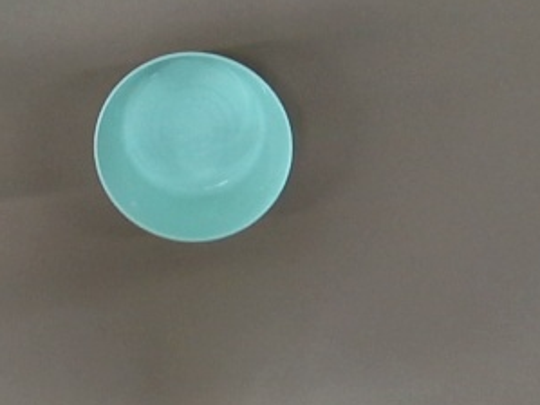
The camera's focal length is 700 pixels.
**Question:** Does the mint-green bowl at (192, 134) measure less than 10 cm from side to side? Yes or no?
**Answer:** no

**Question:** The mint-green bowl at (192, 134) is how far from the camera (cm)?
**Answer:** around 46.2 cm

